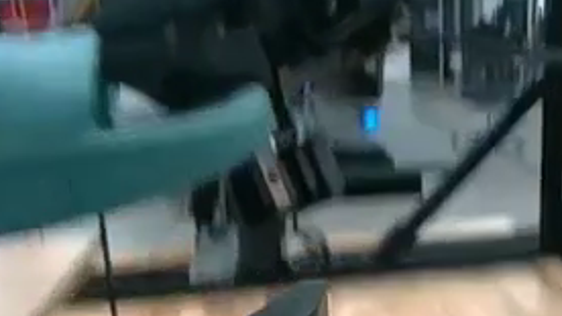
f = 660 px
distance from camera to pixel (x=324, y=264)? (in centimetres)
78.0
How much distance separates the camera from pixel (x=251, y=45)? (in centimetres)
27.2
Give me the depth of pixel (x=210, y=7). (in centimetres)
26.3
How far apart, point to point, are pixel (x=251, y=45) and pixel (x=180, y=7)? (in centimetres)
3.1
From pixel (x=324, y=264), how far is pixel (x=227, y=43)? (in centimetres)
54.4
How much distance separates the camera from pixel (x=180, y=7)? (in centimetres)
25.8
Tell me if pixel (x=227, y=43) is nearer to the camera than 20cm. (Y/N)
N.
